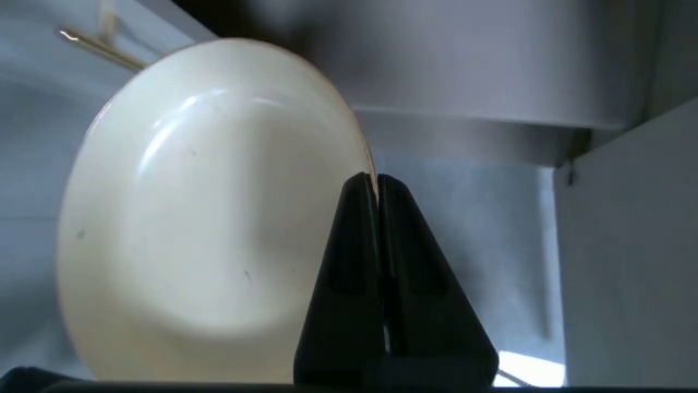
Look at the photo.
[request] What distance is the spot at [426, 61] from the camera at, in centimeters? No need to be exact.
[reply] 44 cm.
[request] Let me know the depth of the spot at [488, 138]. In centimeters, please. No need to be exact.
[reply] Somewhere near 65 cm.
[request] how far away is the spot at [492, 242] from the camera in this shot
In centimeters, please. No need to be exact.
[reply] 81 cm, roughly.
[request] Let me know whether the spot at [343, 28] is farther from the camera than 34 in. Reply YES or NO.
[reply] NO
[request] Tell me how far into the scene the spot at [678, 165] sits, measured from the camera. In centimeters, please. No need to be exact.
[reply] I'd say 31 cm.
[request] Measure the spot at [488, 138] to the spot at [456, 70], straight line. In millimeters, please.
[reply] Roughly 258 mm.
